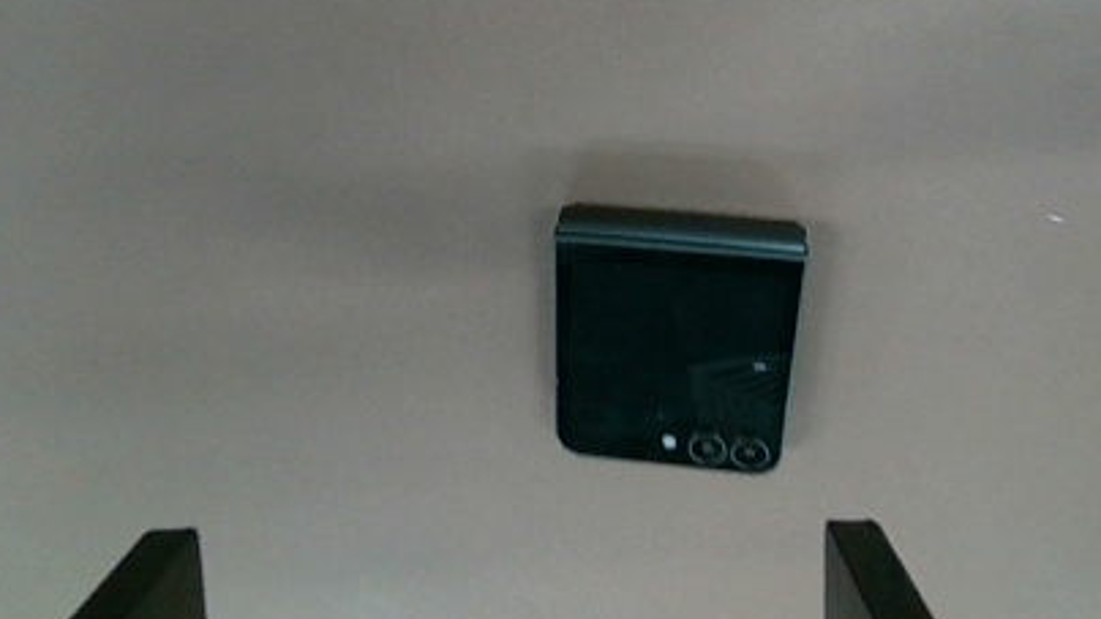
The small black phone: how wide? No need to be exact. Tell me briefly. 7 cm, roughly.
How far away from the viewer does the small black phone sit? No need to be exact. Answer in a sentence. Its depth is about 31 cm.
